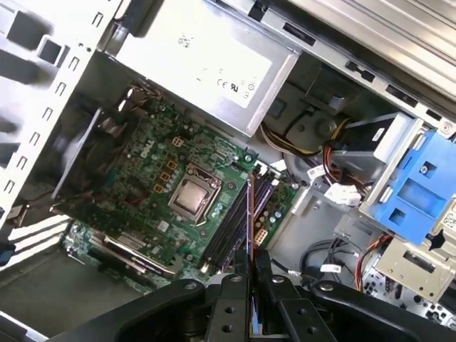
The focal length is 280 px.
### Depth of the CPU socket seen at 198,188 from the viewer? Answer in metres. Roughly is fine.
0.38 m

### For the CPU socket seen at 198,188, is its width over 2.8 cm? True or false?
true

